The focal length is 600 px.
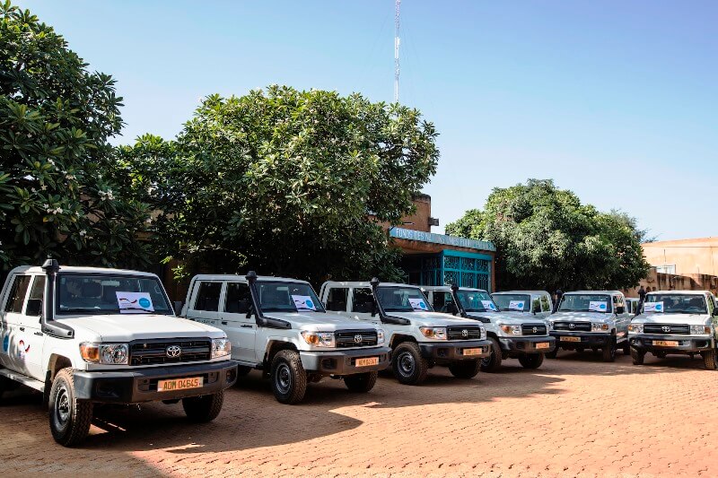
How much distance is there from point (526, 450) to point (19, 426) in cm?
592

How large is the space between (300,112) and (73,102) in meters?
4.65

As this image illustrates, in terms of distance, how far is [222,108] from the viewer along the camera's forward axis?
14703 millimetres

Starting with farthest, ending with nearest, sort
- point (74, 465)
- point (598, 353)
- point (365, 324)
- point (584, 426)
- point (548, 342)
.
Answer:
point (598, 353) → point (548, 342) → point (365, 324) → point (584, 426) → point (74, 465)

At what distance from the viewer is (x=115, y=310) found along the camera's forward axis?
7.39 meters

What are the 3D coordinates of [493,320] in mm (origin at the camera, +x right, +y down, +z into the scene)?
(2938, 1788, 13242)

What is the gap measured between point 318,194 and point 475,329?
4156mm

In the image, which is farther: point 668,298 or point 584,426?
point 668,298

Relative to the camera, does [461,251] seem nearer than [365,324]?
No

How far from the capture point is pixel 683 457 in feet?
21.4

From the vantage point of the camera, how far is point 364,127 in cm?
1471

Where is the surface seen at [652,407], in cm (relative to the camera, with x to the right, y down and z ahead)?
(452, 260, 933)

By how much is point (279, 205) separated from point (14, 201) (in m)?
5.12

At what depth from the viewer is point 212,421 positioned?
7691 millimetres

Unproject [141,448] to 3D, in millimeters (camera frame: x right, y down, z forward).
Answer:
(-2287, 2207, 6355)

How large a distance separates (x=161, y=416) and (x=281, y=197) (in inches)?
234

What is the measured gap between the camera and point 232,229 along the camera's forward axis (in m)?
13.3

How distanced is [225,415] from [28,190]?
17.0 feet

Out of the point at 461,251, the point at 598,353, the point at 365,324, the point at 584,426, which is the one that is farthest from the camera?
the point at 461,251

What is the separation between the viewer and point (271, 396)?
9609mm

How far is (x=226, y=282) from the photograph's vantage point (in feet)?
33.8

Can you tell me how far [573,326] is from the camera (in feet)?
52.1

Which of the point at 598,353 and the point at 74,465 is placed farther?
the point at 598,353
